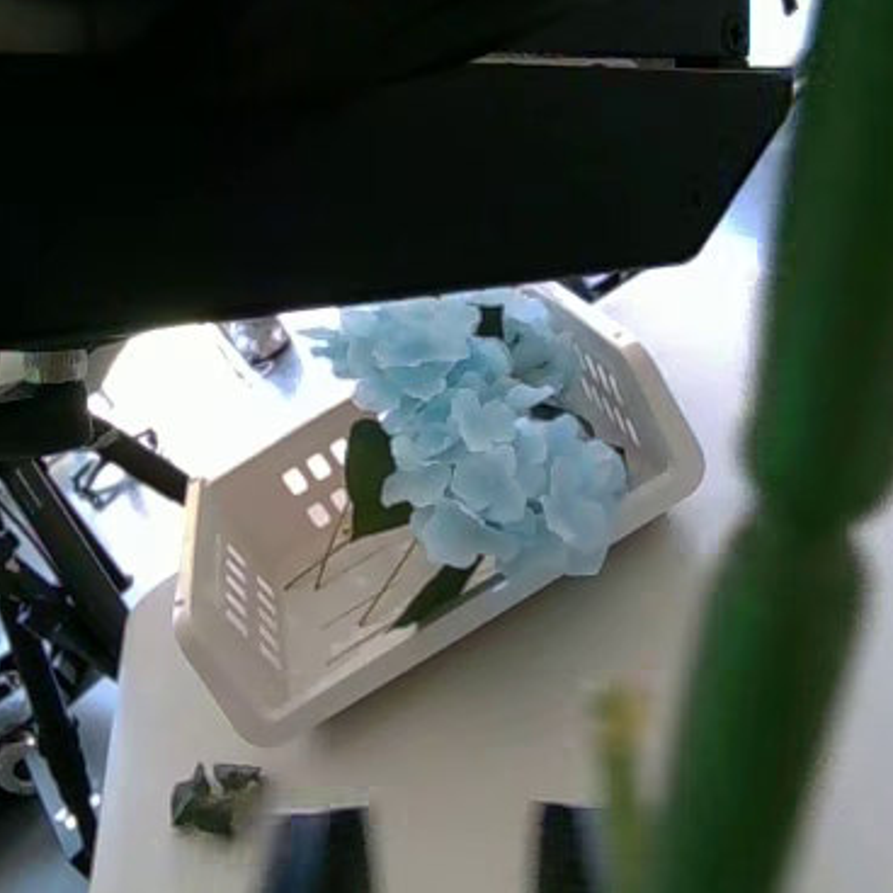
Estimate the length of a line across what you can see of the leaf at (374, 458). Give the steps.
Physical size ≈ 7.7 cm
Edge pixels: (371, 418), (381, 529)
Size in pixels = sqrt((381 - 371)^2 + (529 - 418)^2) = 111 px
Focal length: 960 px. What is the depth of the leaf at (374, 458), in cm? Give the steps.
Depth = focal length * physical size / size in pixels = 960 * 7.7 / 111 = 66.6 cm
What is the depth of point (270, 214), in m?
0.07
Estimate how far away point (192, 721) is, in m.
0.75
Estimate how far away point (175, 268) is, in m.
0.07
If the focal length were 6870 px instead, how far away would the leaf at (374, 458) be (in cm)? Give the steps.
Depth = focal length * physical size / size in pixels = 6870 * 7.7 / 111 = 476.6 cm
